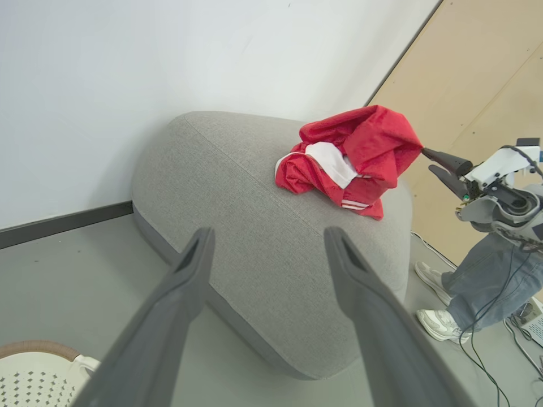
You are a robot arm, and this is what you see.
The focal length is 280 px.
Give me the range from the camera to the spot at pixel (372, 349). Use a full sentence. Looking through the camera, the spot at pixel (372, 349) is about 7.1cm away.
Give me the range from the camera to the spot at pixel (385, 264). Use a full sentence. Looking through the camera, the spot at pixel (385, 264) is about 44.0cm away.
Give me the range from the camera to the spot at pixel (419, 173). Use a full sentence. Looking through the camera, the spot at pixel (419, 173) is about 176.5cm away.
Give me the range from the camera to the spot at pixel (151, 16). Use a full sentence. Looking through the camera, the spot at pixel (151, 16) is about 38.9cm away.
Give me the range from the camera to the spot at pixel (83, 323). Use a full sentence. Looking through the camera, the spot at pixel (83, 323) is about 44.6cm away.
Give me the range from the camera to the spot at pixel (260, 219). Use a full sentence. Looking through the camera, the spot at pixel (260, 219) is about 44.7cm away.
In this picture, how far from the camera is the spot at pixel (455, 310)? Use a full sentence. The spot at pixel (455, 310) lies at roughly 100.4cm from the camera.
